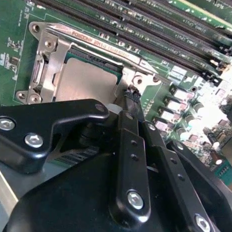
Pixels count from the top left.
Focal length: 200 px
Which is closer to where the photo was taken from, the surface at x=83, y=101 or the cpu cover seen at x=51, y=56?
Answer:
surface at x=83, y=101
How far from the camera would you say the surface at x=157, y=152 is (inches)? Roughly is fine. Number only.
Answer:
4
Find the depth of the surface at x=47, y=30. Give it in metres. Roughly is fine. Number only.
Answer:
0.13
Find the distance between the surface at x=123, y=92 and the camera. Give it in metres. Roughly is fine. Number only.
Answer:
0.15
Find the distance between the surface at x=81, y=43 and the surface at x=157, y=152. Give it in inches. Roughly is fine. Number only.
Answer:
4
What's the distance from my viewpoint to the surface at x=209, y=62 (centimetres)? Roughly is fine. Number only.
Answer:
14
